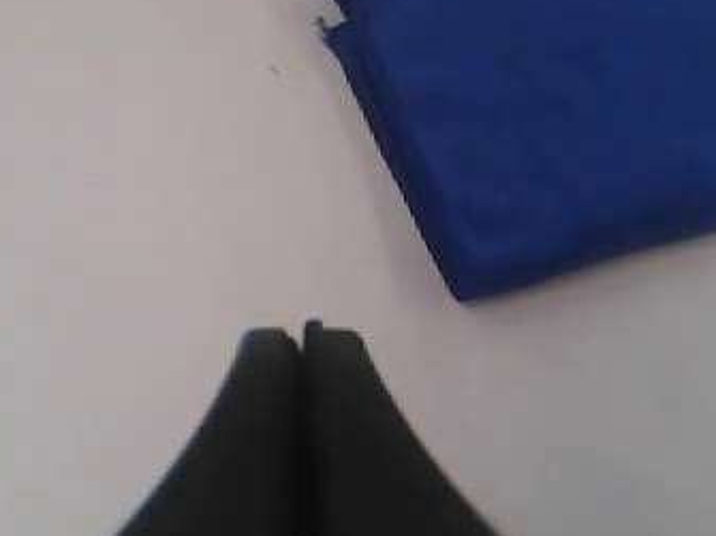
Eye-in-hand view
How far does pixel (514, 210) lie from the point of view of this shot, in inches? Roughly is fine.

15 in.

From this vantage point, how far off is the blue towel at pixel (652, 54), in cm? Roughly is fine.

43 cm.

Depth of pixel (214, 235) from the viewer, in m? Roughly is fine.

0.39 m.

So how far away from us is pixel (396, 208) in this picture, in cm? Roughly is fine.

40 cm.

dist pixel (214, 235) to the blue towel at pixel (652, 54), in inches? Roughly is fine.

7 in.

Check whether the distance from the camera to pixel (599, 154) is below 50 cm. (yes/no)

Yes.

